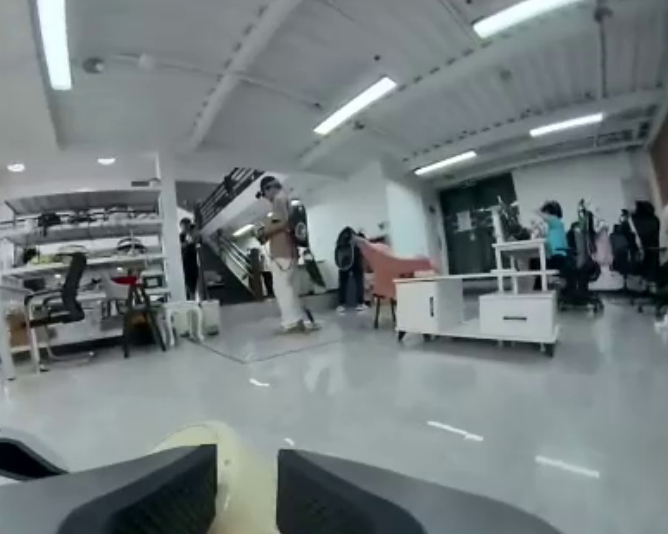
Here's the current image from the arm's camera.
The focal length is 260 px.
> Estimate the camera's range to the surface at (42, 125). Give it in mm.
1684 millimetres from the camera.
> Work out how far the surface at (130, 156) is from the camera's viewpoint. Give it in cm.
It's roughly 292 centimetres from the lens.
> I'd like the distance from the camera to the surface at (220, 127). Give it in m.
Roughly 3.47 metres.
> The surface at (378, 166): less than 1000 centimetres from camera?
yes
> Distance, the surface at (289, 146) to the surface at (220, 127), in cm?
My estimate is 130 centimetres.
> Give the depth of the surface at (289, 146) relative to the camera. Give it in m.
Approximately 4.47 metres.
